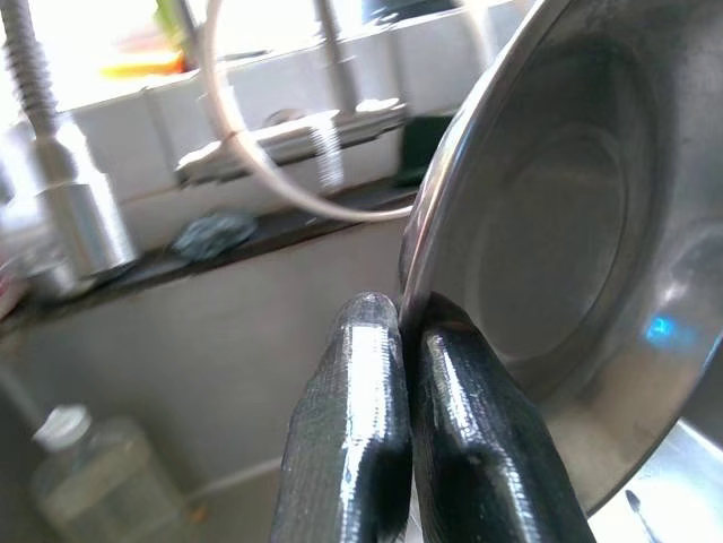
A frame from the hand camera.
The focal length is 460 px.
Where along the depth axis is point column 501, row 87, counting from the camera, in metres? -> around 0.07 metres
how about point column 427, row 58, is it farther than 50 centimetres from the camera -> no
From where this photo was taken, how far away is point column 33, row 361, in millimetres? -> around 347 millimetres
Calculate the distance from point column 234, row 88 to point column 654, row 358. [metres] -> around 0.35 metres
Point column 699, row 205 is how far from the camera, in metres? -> around 0.17 metres
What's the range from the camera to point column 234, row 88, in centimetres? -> around 37 centimetres
